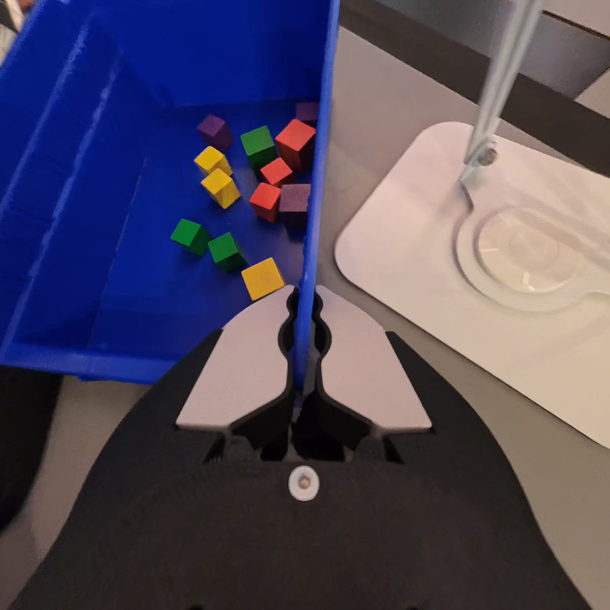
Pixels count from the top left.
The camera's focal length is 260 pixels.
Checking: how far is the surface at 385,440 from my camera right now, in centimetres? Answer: Roughly 6.2 centimetres.
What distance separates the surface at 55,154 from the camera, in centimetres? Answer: I'd estimate 18.4 centimetres.
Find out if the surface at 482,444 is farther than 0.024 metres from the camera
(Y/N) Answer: Y
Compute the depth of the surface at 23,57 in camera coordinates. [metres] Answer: The depth is 0.167 metres.
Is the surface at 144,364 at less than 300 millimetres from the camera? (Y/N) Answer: Y
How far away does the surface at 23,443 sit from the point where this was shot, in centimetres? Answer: Roughly 19.2 centimetres from the viewpoint.
